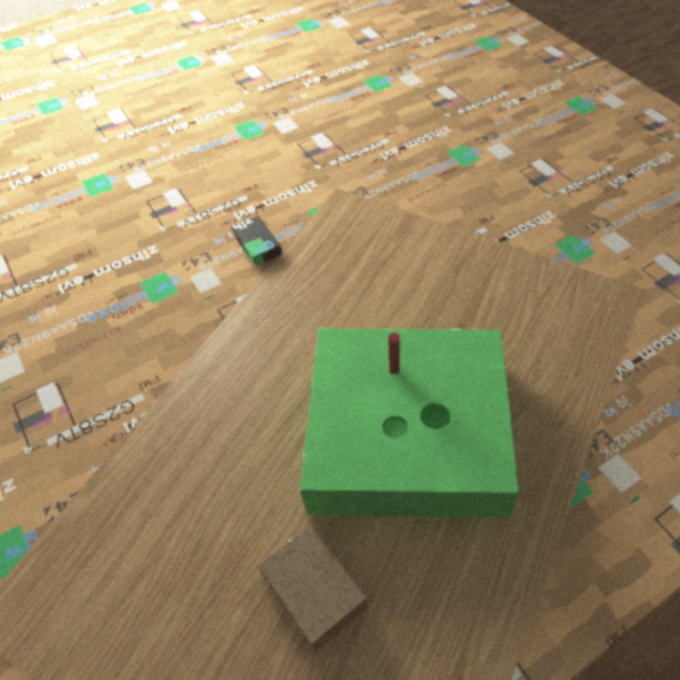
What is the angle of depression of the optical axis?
Around 52°.
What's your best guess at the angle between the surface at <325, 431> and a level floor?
Around 0°.
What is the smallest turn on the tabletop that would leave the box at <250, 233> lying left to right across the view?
Around 60°.
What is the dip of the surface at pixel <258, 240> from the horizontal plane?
Around 0°.
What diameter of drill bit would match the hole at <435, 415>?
Around 2.2 centimeters.
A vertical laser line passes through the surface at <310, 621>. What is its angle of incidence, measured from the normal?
Around 0°.
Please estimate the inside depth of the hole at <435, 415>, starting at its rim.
Around 1.5 centimeters.
